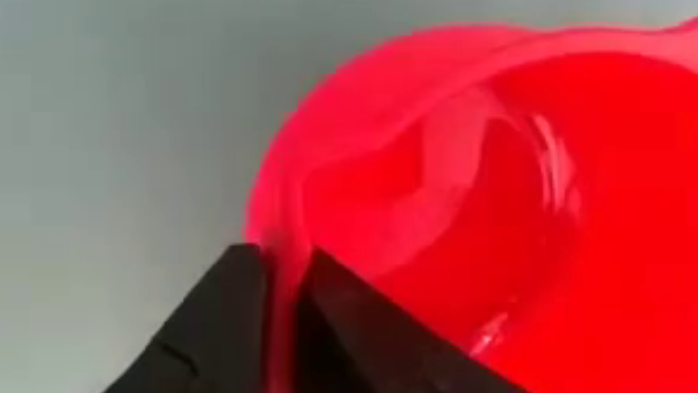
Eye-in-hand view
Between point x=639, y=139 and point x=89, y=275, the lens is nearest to point x=639, y=139.
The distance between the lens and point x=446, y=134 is 13.7 cm.
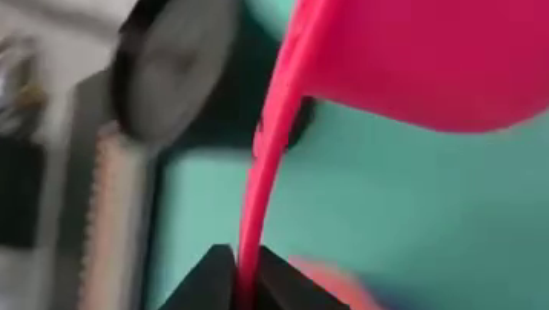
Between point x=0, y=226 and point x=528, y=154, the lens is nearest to point x=528, y=154.
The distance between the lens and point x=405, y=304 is 26.2 cm.
